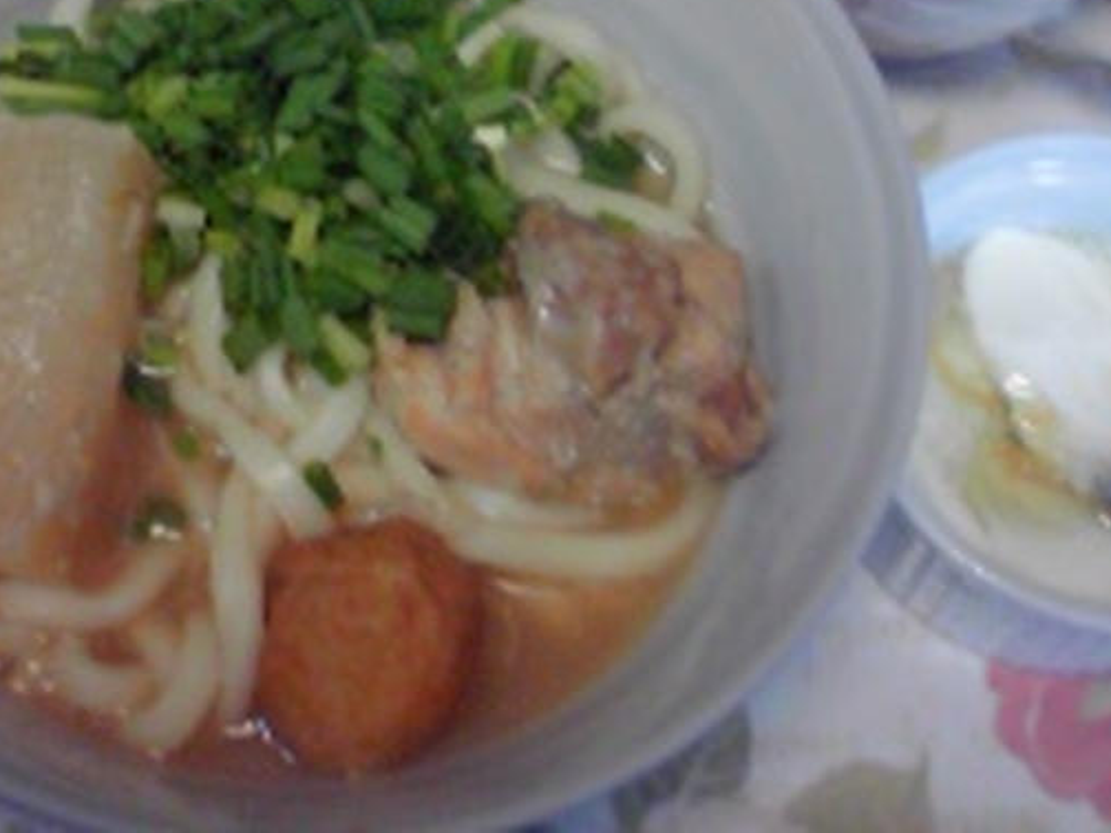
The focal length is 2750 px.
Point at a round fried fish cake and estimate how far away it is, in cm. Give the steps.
Location: (367, 644)
Opposite edges: (316, 767), (414, 522)
Size in the image = √((414 - 316)² + (767 - 522)²) = 264 px
Real size ≈ 3.8 cm
Depth = focal length × real size / size in the image = 2750 × 3.8 / 264 = 39.6 cm
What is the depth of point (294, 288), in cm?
42.7
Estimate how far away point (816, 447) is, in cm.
40.4
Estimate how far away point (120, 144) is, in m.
0.426
